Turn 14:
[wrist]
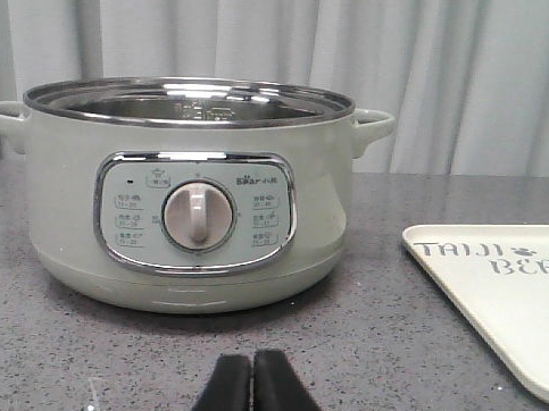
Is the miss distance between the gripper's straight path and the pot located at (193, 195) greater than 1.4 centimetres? Yes
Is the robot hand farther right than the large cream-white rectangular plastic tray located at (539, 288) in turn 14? No
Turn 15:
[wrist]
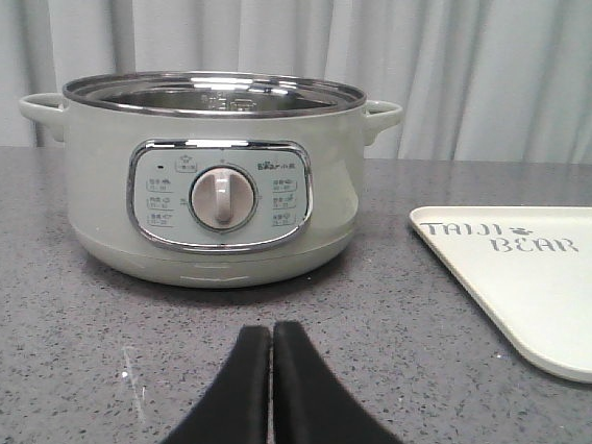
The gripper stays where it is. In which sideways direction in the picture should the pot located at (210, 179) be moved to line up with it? right
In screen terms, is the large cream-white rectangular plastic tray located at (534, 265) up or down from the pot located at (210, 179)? down
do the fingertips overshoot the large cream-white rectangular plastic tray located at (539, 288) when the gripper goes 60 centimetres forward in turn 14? Yes
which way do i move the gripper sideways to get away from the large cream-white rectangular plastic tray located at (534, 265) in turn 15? left
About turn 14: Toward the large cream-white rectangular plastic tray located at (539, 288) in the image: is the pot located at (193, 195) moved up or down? down
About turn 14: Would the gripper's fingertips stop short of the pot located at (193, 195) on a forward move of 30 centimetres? No
